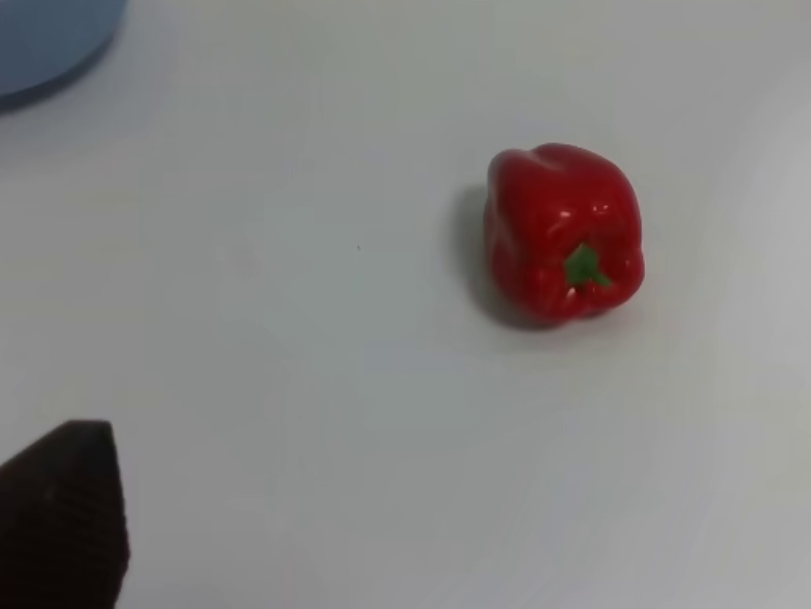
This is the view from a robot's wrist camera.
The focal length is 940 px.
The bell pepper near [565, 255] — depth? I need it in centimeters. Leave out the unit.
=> 42.5
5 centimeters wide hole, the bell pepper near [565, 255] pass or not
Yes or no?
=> no
